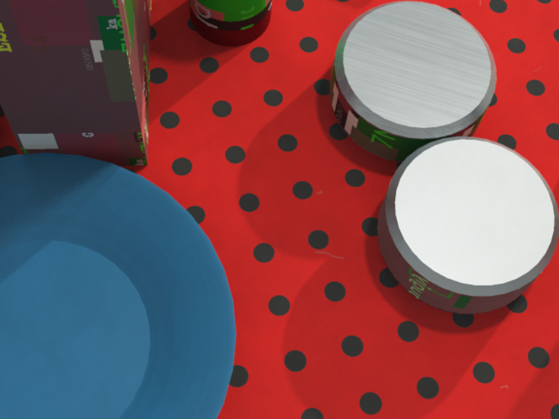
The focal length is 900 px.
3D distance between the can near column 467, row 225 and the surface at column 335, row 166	8 centimetres
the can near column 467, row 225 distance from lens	43 centimetres
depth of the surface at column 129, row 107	42 centimetres
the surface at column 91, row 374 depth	42 centimetres
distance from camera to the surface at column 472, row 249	43 centimetres
